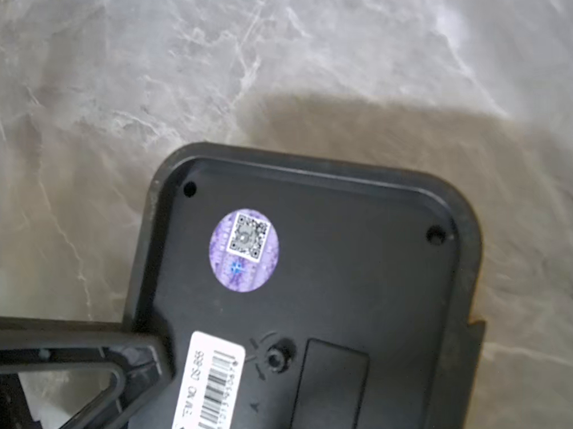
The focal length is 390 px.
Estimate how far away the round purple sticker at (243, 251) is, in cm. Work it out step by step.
Real size ≈ 2.4 cm
Opposite edges: (243, 208), (243, 291)
Size in pixels = 291 − 208 = 83 px
Distance = focal length × real size ÷ size in pixels = 390 × 2.4 ÷ 83 = 11.3 cm
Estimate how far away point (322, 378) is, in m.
0.108
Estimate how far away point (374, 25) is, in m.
0.144
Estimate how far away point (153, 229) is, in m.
0.125
